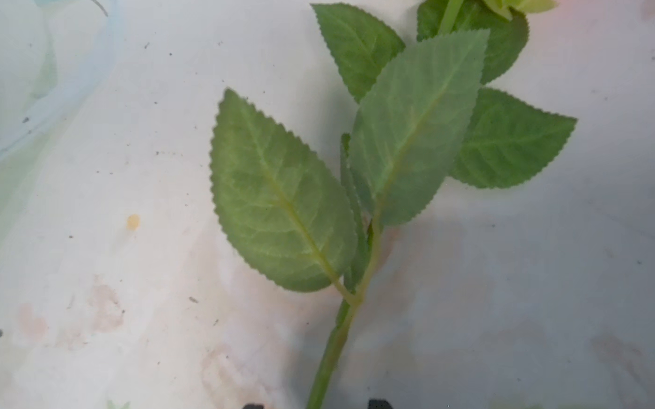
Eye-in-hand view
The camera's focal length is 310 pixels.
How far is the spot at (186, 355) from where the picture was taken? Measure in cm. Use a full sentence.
Relative to the camera, the spot at (186, 355) sits at a depth of 11.3 cm.
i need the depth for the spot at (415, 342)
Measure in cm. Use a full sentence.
In camera coordinates, the spot at (415, 342) has a depth of 10.7 cm.
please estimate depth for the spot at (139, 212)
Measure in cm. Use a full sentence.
The camera is separated from the spot at (139, 212) by 13.1 cm.
